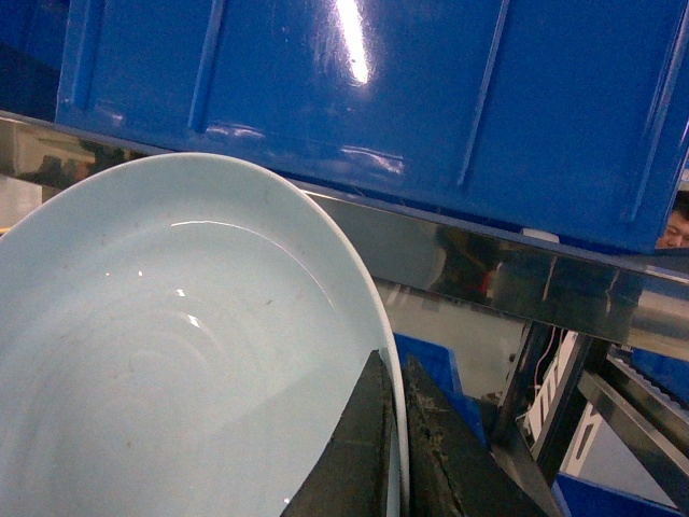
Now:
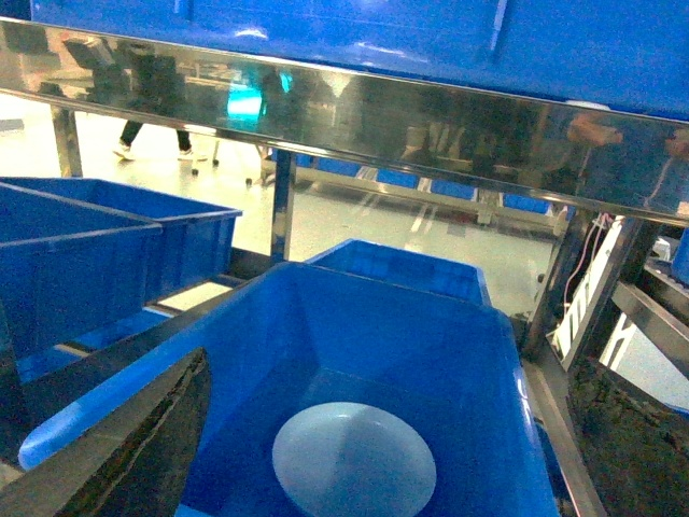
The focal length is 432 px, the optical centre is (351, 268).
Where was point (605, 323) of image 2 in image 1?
[573, 410]
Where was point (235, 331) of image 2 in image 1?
hidden
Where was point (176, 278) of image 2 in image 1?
hidden
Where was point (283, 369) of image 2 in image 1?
hidden
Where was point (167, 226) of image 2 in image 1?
hidden
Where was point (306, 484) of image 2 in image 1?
out of view
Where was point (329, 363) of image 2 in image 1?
hidden
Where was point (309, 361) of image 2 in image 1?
hidden
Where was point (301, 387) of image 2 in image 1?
hidden
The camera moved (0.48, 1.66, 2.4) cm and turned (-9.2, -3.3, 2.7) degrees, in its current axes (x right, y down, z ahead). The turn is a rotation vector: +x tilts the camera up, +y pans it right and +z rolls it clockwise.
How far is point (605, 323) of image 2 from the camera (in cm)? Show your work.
In image 1: (573, 410)
Lens distortion: small
Corrected for the turn = (573, 410) rotated by (9.2, 3.3, -2.7) degrees = (601, 329)
Disparity in y = 329 - 323 = 6 px, too small to triangulate
Depth ≈ 90.2 cm
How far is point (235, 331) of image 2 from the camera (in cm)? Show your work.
In image 1: hidden, so can't triangulate
Depth ≈ 50.7 cm
